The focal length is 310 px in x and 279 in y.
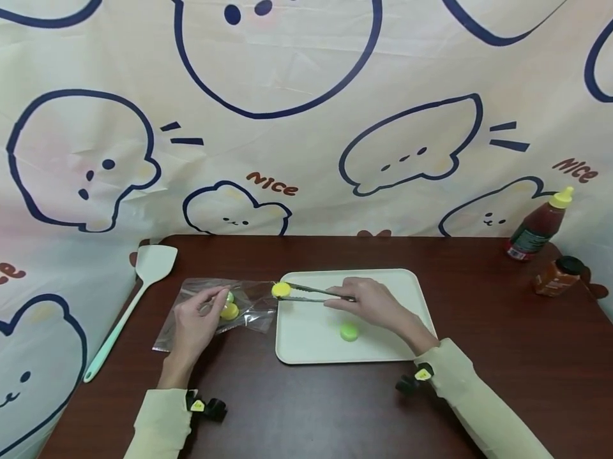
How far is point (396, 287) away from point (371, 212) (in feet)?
0.675

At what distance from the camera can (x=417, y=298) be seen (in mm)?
620

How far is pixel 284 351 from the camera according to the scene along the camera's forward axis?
1.831ft

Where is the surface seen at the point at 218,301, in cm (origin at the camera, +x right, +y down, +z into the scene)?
(-15.6, 14.3, 54.9)

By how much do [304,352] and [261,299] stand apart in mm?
151

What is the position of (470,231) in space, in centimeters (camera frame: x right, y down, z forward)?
(41.0, 0.7, 75.2)

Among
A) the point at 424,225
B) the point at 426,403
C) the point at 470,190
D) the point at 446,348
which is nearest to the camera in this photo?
the point at 446,348

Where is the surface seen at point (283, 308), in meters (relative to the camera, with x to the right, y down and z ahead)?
(-0.046, 0.179, 0.624)

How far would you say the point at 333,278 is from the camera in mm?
623

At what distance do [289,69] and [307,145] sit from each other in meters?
0.131

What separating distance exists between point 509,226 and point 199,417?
30.94 inches

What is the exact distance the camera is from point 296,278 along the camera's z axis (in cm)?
64.6

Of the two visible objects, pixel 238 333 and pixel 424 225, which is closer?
pixel 238 333

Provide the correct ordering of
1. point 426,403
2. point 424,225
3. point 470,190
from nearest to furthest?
point 426,403 < point 470,190 < point 424,225

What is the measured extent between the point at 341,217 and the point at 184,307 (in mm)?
402

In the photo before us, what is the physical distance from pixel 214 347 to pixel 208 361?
2.7 centimetres

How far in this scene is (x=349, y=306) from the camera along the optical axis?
533mm

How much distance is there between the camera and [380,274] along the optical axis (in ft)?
2.155

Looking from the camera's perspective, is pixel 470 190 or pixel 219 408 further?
pixel 470 190

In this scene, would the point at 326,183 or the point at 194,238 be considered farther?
the point at 194,238

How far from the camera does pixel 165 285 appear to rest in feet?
2.252

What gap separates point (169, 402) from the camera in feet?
1.462

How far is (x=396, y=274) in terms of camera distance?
65.6 cm
